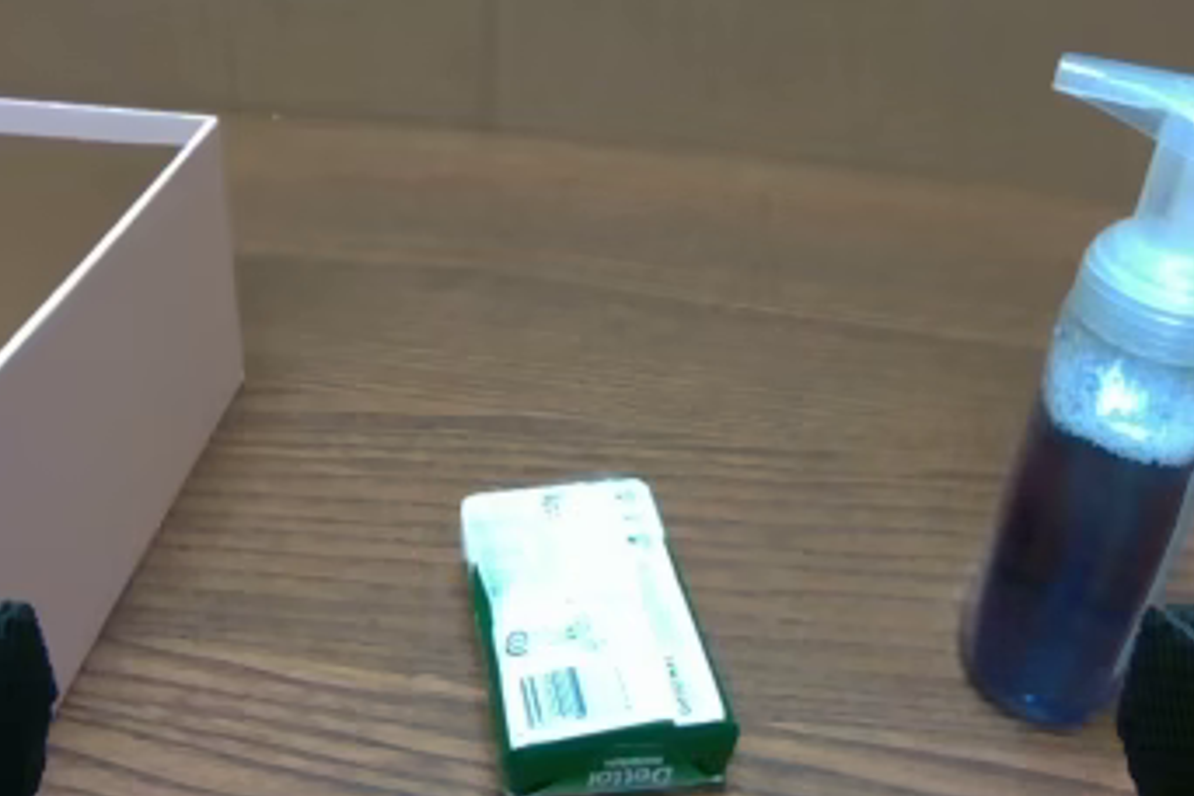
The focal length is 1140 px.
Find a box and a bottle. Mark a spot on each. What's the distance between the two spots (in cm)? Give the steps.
Box: pixel (605, 696), depth ~ 27.2 cm
Bottle: pixel (1150, 354), depth ~ 26.2 cm
Gap across the image ~ 15.1 cm
Depth gap = 27.2 - 26.2 = 1.0 cm
Distance = sqrt(gap across the image**2 + depth gap**2) = sqrt(15.1**2 + 1.0**2) = 15.1 cm
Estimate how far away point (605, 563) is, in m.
0.309
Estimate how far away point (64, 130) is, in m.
0.374
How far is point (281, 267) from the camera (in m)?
0.493
